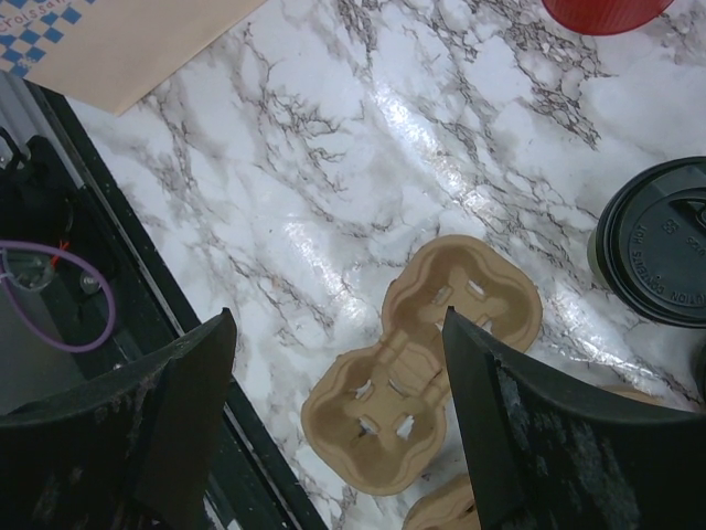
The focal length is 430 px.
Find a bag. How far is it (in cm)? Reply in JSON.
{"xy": [102, 52], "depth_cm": 39.1}
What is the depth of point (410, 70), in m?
0.379
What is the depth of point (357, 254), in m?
0.391
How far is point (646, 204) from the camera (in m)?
0.222
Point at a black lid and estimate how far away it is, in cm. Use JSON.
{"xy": [651, 232], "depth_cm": 22.3}
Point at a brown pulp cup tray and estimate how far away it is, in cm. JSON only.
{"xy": [373, 420], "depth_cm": 38.3}
